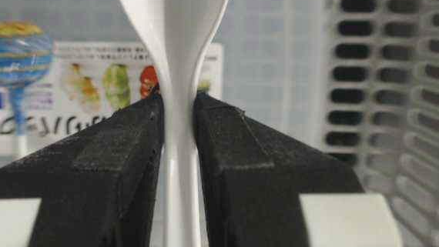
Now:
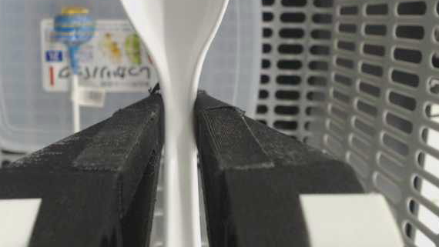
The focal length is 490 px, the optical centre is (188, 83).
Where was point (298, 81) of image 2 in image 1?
[359, 115]
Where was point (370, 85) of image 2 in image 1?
out of view
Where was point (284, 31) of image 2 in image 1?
[341, 46]
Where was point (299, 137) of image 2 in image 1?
hidden
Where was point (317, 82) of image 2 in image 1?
[386, 118]
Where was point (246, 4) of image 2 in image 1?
[302, 13]
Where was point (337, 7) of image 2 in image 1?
[425, 11]
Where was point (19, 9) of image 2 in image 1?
out of view
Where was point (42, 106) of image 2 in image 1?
out of view
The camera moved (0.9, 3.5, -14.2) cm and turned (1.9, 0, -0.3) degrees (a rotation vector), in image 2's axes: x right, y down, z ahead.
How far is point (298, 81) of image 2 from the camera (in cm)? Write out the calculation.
Same point in image 1: (359, 115)
Lens distortion: small
Without the rotation = (359, 115) rotated by (-1.9, 0, 0.3) degrees = (359, 132)
Disparity in x = 359 - 298 = 61 px
Pixels from centre = 359 - 188 = 171 px
Depth = (focal length · move right - pixels from centre · move ahead) / disparity = (490 · 0.9 - 171 · (-14.2)) / 61 = (441 - (-2428.2)) / 61 = 2869.2 / 61 = 47.0 cm
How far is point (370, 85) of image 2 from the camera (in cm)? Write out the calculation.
Same point in image 1: out of view, so can't triangulate
Depth ≈ 39.8 cm
